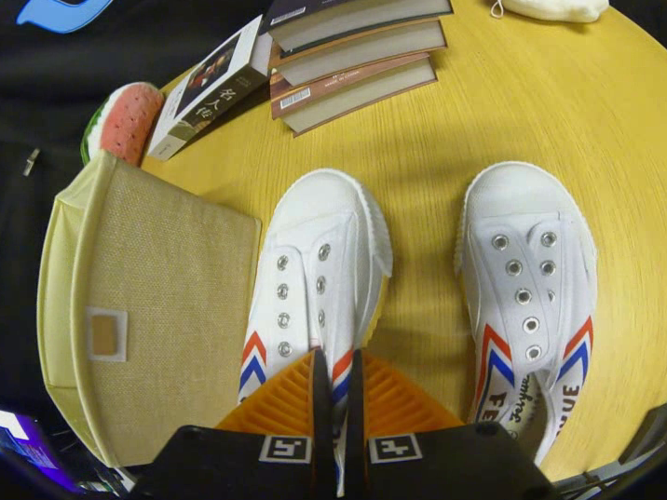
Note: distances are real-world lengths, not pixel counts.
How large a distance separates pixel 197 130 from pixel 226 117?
4.8 cm

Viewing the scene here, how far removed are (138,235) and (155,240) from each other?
0.01 meters

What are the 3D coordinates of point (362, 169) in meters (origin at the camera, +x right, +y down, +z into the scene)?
(0.026, -0.083, 0.267)

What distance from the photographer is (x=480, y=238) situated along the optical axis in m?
0.16

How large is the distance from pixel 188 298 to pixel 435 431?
199mm

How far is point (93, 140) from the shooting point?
404 mm

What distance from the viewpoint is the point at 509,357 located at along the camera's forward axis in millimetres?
132

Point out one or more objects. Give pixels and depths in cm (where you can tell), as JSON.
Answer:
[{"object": "yellow wooden table", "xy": [621, 168]}, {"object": "watermelon-slice toy", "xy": [128, 121], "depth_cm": 44.9}, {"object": "boxed book", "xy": [211, 88], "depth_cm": 31.0}, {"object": "beige fabric storage box", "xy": [156, 317], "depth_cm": 18.2}]

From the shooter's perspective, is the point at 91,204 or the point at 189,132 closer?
the point at 91,204

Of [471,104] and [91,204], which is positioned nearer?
[91,204]

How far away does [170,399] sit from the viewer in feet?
0.59

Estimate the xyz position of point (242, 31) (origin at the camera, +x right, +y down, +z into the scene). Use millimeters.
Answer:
(-144, -382, 336)

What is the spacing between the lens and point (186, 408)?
19.0 centimetres

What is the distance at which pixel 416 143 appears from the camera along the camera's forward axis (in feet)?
0.81

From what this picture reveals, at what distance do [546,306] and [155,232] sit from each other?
24.7cm

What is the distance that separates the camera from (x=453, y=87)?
24.2 centimetres

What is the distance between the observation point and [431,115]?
0.25m

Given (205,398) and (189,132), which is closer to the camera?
(205,398)
